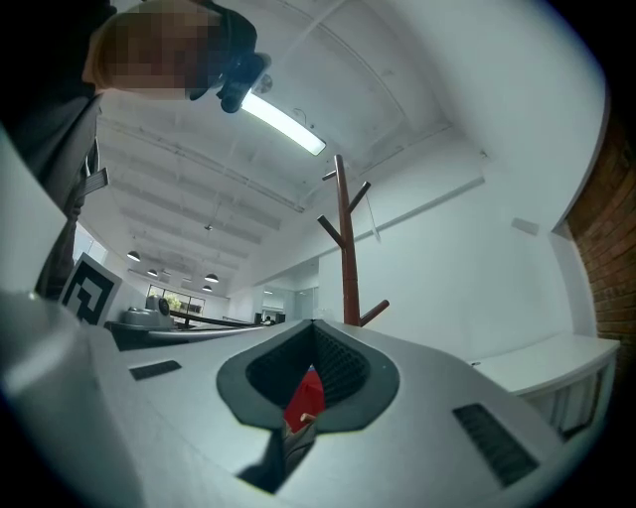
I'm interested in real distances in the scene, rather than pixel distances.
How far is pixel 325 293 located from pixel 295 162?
2.12 metres

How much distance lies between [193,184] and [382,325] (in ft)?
14.06

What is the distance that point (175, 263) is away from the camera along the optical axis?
208.85 inches

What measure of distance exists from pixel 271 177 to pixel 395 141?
2098mm

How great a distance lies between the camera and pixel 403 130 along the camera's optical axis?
4.769 feet

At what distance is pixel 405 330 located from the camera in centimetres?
112.6

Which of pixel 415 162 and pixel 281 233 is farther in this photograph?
pixel 281 233

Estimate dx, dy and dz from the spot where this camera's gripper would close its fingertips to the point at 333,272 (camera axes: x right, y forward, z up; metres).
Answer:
(0.253, 1.928, -0.252)

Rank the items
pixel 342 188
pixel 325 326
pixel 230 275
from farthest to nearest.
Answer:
pixel 230 275, pixel 342 188, pixel 325 326

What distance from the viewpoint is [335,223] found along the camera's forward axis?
2.27 metres

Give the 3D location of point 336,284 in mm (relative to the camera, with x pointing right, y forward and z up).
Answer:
(273, 1923, -446)

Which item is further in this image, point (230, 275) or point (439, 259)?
point (230, 275)

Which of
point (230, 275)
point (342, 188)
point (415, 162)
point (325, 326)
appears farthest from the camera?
point (230, 275)

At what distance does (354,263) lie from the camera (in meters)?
0.34

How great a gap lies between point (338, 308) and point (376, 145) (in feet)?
7.28

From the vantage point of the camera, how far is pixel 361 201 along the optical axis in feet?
6.47

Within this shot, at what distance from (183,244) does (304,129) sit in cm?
582.3

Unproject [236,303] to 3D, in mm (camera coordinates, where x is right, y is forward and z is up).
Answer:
(-3244, 5594, -2180)

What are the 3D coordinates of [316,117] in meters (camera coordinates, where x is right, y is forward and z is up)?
(0.016, 1.560, 1.689)

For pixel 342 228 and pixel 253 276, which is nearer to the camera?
pixel 342 228

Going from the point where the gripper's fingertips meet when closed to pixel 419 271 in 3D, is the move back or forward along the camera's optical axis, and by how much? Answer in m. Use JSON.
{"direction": "forward", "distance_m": 1.098}

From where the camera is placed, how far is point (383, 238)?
1.60m

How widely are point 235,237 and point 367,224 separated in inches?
160.10

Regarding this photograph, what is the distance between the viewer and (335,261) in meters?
2.08

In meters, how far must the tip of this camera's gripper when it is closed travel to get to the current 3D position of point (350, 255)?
0.26

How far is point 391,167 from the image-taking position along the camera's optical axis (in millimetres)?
1700

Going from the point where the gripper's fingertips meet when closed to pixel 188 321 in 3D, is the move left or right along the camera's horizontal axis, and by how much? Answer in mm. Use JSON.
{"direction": "left", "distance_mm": 1944}
